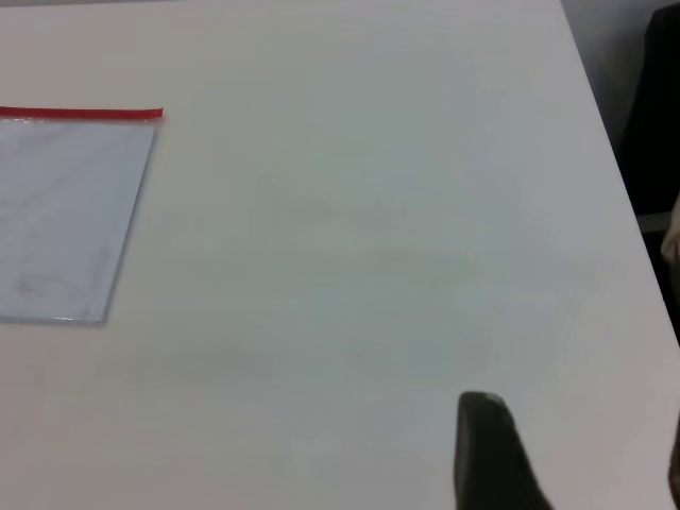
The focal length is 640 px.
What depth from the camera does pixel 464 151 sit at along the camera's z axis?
0.58 meters

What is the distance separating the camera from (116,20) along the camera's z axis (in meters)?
0.69

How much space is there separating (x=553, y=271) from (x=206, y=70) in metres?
0.38

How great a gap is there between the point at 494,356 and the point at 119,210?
13.00 inches

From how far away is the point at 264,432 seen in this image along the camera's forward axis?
44.8cm

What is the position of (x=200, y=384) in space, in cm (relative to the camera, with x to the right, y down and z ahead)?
(-9.7, 8.9, 46.7)

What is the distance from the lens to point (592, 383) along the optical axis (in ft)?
1.51

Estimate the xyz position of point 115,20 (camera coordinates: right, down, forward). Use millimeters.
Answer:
(-231, -254, 690)

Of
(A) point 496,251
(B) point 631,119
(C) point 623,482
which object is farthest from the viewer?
(B) point 631,119

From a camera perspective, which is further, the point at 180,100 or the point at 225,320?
the point at 180,100

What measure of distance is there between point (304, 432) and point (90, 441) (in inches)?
5.76

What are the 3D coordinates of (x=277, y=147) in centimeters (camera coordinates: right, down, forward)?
(-5.1, -10.3, 58.9)

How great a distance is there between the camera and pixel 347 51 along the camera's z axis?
2.156ft

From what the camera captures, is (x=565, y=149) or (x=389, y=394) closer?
(x=389, y=394)

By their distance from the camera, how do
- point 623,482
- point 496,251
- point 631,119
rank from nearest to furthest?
point 623,482 < point 496,251 < point 631,119

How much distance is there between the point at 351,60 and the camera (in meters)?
0.65

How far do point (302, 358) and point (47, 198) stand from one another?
0.890 ft

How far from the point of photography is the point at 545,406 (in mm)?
454

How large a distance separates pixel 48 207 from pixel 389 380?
0.33 meters

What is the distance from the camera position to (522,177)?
564mm

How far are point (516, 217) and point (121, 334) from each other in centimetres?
33.0

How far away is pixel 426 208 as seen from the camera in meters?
0.55

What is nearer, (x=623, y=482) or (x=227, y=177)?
(x=623, y=482)
